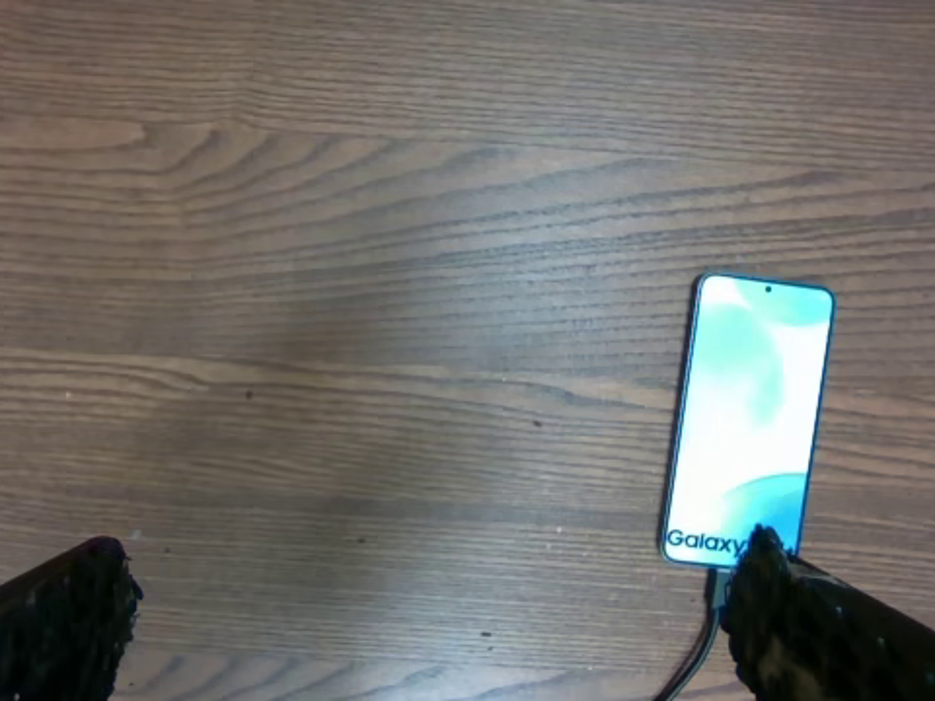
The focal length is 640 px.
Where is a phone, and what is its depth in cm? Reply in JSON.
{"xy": [762, 320], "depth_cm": 33.8}
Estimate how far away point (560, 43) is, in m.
0.339
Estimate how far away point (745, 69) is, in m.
0.342
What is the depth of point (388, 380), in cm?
34.3
